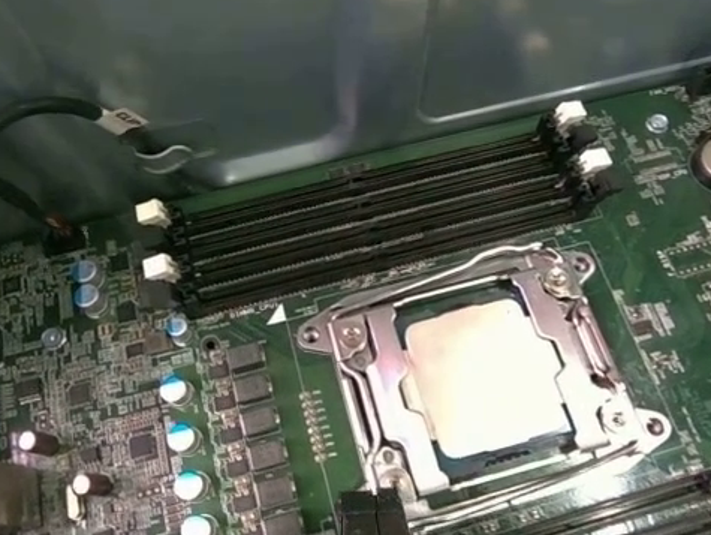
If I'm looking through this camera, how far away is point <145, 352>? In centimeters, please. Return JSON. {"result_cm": 18.8}
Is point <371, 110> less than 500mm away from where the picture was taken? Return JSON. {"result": true}
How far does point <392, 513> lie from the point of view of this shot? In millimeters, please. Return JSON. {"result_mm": 133}
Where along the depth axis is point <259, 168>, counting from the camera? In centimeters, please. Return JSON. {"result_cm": 21.5}
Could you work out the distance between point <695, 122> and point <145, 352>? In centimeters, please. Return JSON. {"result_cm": 21.7}
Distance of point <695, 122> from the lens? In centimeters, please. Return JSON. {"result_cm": 22.9}
